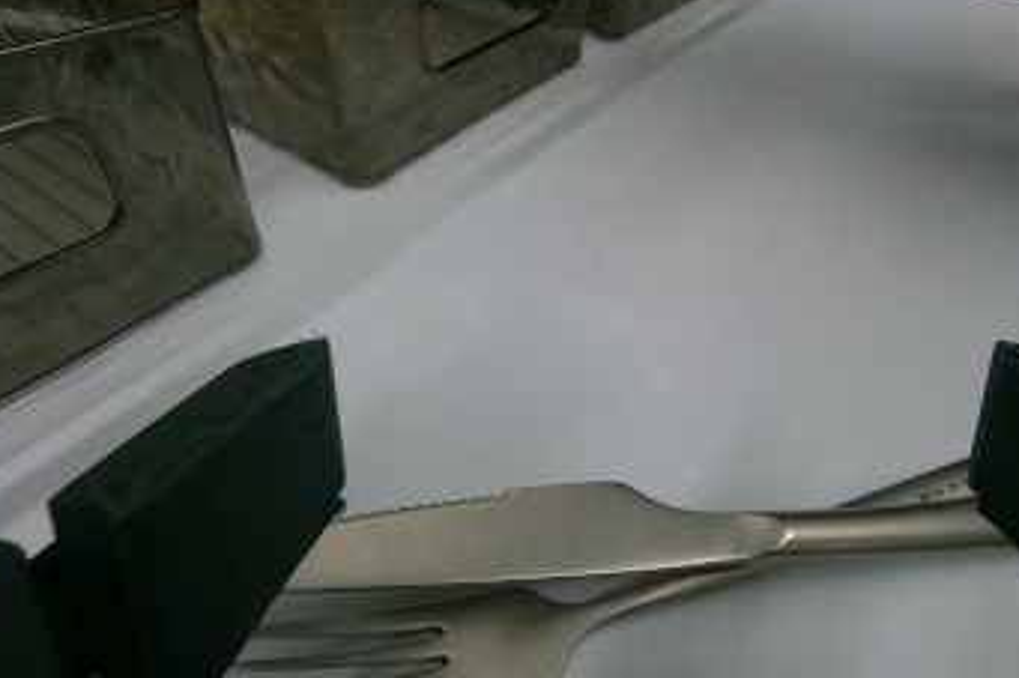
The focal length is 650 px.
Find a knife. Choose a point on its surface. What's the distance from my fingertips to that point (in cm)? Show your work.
Where the fingertips would meet: pixel (653, 363), depth ≈ 11.4 cm
Knife: pixel (569, 530), depth ≈ 13.7 cm
Ahead = object depth − fingertip depth = 13.7 − 11.4 = 2.3 cm
Right of the fingertips ≈ -1.6 cm
Down from the fingertips ≈ 3.7 cm
Straight-line distance = √(ahead² + right² + down²) = √(2.3² + (-1.6)² + 3.7²) = 4.6 cm
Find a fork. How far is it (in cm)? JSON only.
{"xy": [497, 634], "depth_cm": 13.5}
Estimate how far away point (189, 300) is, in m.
0.188
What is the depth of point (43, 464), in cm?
15.0
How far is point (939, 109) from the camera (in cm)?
33.7
